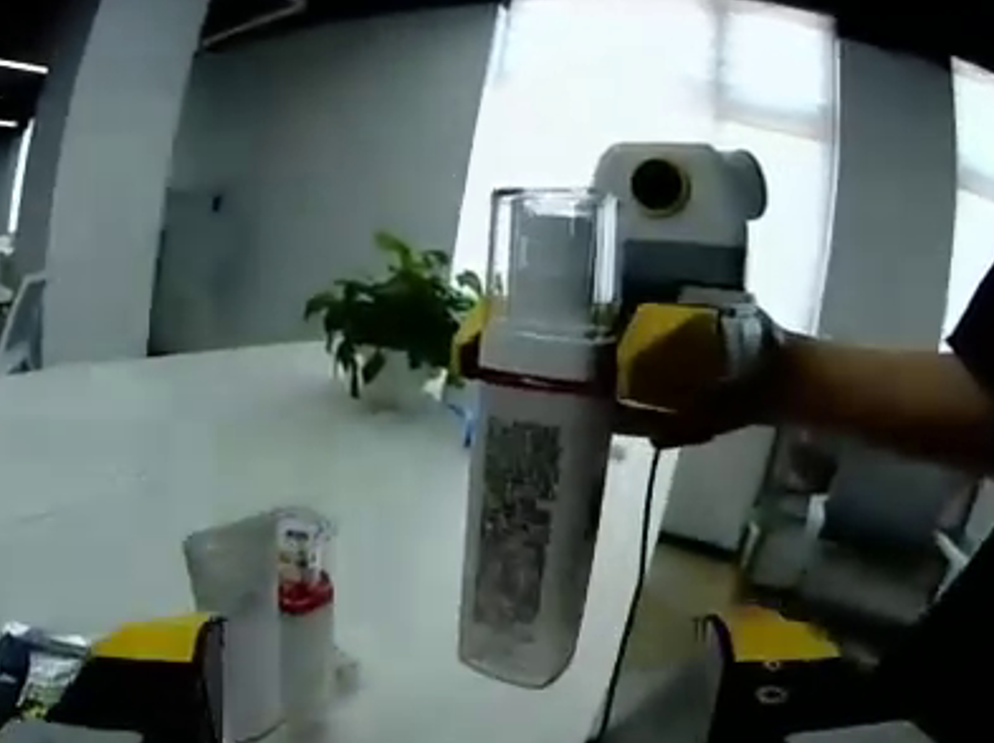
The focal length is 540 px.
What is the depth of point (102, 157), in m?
2.215
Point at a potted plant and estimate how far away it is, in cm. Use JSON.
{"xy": [390, 327], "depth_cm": 105.6}
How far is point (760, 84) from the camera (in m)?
1.951
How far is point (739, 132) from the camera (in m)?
2.042
